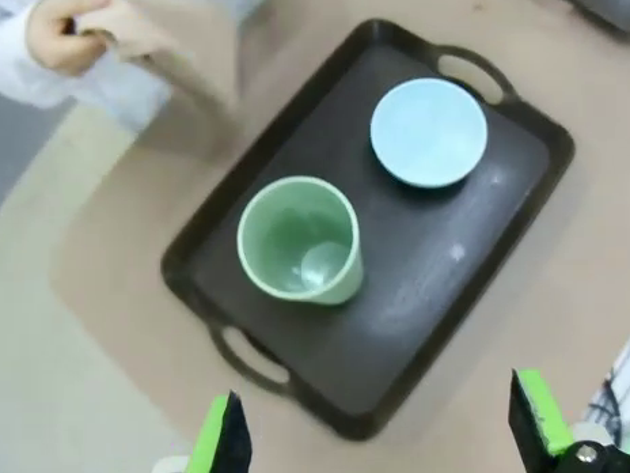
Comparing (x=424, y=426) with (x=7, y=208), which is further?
(x=7, y=208)

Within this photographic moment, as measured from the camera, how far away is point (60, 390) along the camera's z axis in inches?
56.13

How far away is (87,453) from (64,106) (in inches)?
49.44

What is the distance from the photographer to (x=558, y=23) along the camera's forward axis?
51.9 cm

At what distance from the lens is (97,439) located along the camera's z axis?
1363 millimetres

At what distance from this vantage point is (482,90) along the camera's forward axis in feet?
1.686

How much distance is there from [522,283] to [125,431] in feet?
4.265

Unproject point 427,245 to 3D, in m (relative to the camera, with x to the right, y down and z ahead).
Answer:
(0.113, 0.009, 0.489)

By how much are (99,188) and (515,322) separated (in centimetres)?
50.3

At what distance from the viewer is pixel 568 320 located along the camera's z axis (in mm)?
453

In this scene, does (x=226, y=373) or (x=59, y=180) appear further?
(x=59, y=180)

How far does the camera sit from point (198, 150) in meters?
0.560

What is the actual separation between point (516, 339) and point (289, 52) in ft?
1.361

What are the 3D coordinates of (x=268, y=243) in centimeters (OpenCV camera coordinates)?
(-3.9, 0.6, 40.9)

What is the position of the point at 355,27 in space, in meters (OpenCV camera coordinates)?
(0.047, -0.252, 0.560)

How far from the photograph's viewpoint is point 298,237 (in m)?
0.462

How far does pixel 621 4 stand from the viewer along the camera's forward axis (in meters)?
0.506

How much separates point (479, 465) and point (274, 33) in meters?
0.546

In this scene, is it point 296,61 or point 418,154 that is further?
point 296,61

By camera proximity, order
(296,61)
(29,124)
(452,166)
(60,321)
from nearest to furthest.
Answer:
(452,166) → (296,61) → (60,321) → (29,124)

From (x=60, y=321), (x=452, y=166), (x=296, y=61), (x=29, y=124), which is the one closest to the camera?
(x=452, y=166)

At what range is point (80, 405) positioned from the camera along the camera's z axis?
140.0cm

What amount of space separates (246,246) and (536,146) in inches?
13.19
